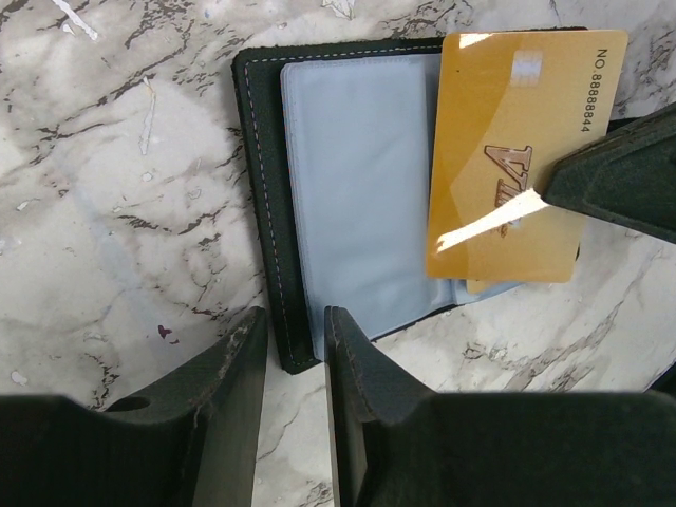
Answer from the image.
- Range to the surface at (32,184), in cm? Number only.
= 11.1
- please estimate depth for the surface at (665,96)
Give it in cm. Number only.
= 24.0
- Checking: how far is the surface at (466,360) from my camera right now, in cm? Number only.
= 20.8
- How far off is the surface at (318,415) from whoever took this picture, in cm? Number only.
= 17.2
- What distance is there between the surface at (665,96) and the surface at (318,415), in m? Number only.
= 0.235
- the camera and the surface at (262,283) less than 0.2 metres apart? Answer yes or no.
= yes
